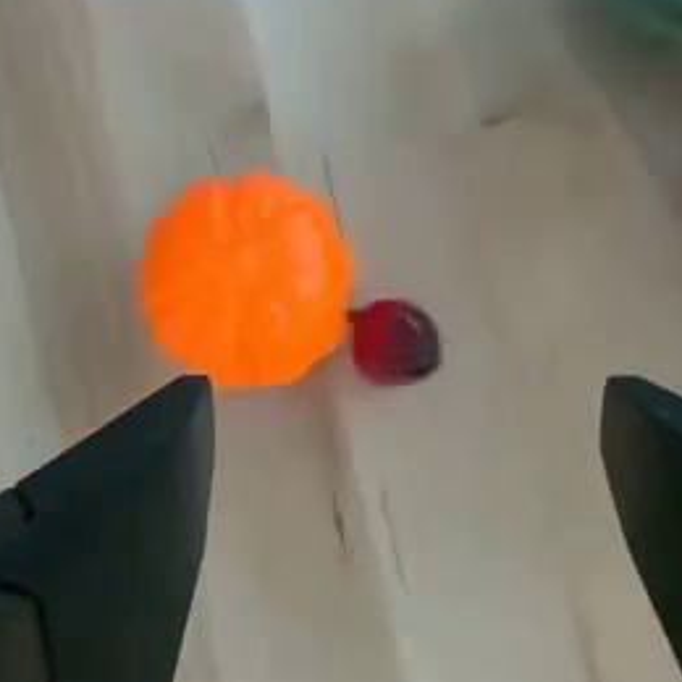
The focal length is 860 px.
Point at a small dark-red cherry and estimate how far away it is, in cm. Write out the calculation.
Pixel: (392, 342)
Edge pixels: (350, 342), (439, 342)
Span in pixels = 439 - 350 = 89 px
Actual span ≈ 2.2 cm
Depth = focal length · actual span / span in pixels = 860 · 2.2 / 89 = 21.3 cm
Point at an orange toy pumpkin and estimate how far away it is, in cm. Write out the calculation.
Pixel: (245, 279)
Edge pixels: (137, 279), (350, 279)
Span in pixels = 350 - 137 = 213 px
Actual span ≈ 4.9 cm
Depth = focal length · actual span / span in pixels = 860 · 4.9 / 213 = 19.8 cm
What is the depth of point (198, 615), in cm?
21.1
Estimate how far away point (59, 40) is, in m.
0.239
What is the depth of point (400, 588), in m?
0.213
